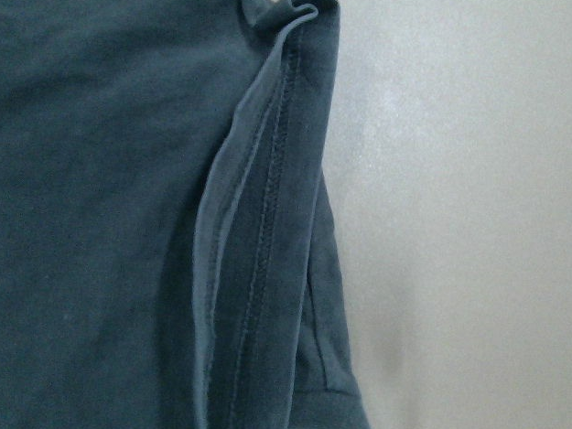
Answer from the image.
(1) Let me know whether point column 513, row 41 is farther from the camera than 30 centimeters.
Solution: nope
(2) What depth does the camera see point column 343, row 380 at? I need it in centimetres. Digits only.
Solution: 17
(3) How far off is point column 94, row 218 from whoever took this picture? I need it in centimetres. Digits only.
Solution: 16
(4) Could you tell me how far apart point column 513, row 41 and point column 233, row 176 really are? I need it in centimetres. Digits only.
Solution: 17
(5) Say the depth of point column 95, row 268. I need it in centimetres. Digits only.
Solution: 16
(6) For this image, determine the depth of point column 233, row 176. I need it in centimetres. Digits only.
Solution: 17
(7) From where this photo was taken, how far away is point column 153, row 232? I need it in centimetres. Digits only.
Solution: 16
